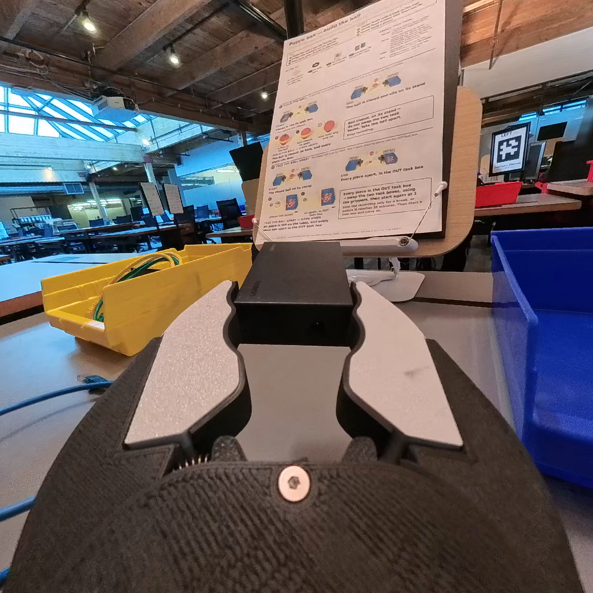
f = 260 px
viewer distance to the printed sheet @ column 354, row 128 (mm) = 420
the black switch @ column 293, row 285 depth (from camera) (mm) = 126
deeper of pixel column 346, row 331 and the yellow bin @ column 143, row 302 = yellow bin @ column 143, row 302
far object the blue bin @ column 558, row 342 vs pixel column 263, row 57 = pixel column 263, row 57
d(pixel column 158, row 69, the yellow bin @ column 143, row 302) (mm) = 6491
pixel column 244, row 288 behind pixel column 373, row 321 (depth) (mm) = 25
depth at pixel column 99, row 71 (mm) = 4444
camera range to pixel column 242, row 166 (mm) = 1997
